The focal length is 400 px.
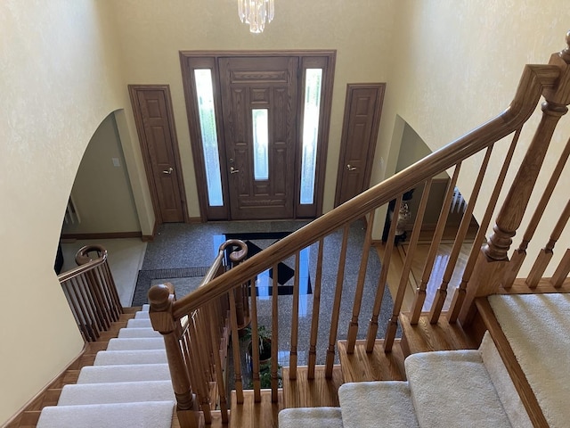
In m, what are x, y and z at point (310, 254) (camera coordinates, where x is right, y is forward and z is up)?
(0.32, 5.15, -0.52)

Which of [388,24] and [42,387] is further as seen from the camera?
[388,24]

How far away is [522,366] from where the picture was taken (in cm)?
135

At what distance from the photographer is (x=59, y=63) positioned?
9.74ft

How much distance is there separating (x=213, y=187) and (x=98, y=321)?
2473 millimetres

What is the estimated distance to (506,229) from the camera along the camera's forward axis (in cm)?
143

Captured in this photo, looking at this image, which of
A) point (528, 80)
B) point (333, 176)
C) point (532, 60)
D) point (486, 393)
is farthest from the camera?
point (333, 176)

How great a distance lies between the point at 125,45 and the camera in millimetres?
4316

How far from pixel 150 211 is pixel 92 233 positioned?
0.87 metres

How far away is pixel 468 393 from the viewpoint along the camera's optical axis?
4.65 feet

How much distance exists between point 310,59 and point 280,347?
10.4ft

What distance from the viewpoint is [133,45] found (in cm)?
433

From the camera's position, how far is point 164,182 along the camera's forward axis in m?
5.40

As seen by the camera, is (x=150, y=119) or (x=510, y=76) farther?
(x=150, y=119)

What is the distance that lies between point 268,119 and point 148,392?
11.5ft

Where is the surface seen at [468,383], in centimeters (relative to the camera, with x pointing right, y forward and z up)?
(66, 145, -61)

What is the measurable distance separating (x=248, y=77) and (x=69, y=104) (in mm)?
2131

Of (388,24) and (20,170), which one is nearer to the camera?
(20,170)

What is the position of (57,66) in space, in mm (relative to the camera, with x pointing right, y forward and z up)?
(-1656, 2938, 1073)

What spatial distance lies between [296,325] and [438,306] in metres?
0.61

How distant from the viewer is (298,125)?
5.04m

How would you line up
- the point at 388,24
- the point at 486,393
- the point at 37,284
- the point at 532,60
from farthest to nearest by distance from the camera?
the point at 388,24
the point at 37,284
the point at 532,60
the point at 486,393

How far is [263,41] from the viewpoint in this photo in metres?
4.40
